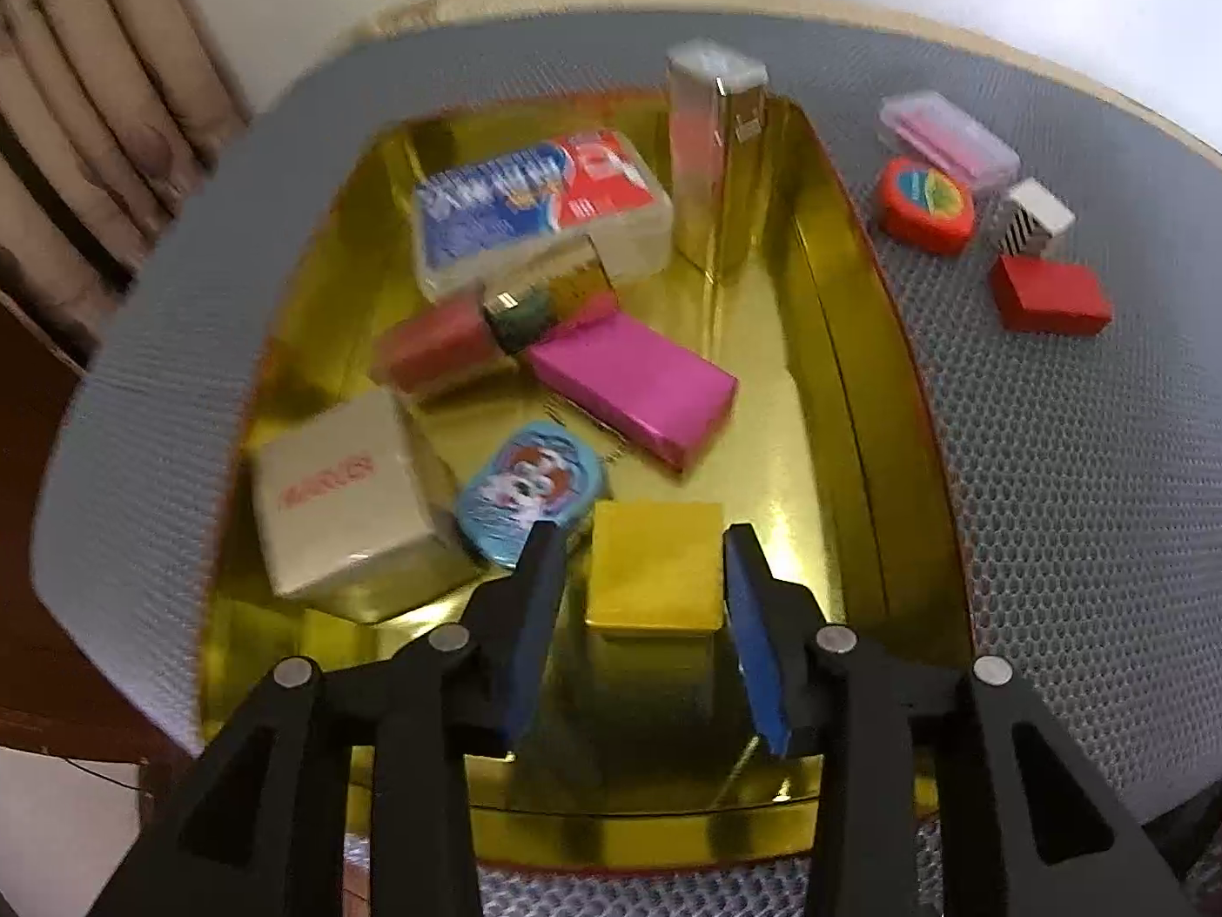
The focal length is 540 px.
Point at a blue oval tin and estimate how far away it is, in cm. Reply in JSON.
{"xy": [529, 489], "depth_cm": 13.4}
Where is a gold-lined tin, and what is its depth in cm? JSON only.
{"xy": [834, 350], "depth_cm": 16.5}
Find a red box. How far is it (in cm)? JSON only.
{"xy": [1051, 298], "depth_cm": 17.8}
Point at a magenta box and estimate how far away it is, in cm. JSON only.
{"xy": [634, 389], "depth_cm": 15.8}
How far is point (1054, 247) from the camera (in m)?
0.188
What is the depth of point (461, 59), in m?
0.320
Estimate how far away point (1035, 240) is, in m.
0.188
